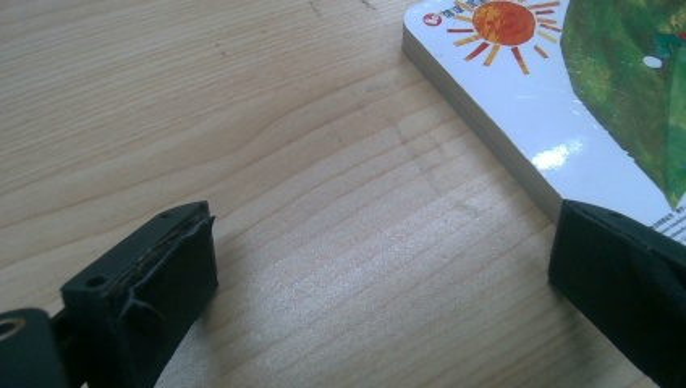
Between point (114, 222) and point (0, 101), the more distant from the lens is point (0, 101).
Seen from the camera, point (457, 262) lies at a depth of 10 cm.
Point (552, 274) is at a depth of 9 cm.
The z-distance from the camera to point (34, 162) is 12 cm.
In camera coordinates, point (139, 337) has a depth of 6 cm.
Along the camera's viewing axis, point (83, 319) is 5 cm out.
